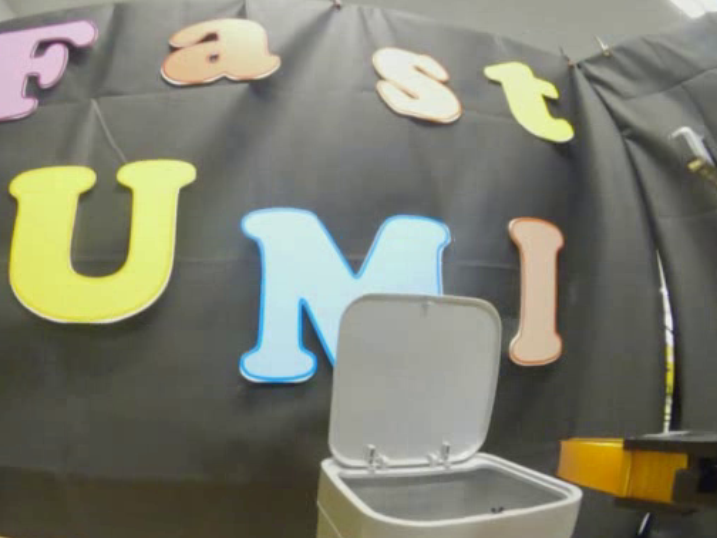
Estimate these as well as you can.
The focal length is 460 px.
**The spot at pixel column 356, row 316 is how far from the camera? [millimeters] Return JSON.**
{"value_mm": 566}

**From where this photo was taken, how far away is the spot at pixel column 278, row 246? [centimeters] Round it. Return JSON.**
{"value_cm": 80}

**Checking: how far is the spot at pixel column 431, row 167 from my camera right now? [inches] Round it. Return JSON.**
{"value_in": 37}

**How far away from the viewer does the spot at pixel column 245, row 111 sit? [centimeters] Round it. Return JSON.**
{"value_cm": 86}

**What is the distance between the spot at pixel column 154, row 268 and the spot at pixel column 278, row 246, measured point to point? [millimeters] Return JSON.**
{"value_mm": 224}

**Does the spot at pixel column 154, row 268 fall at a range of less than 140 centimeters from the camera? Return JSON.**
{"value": true}

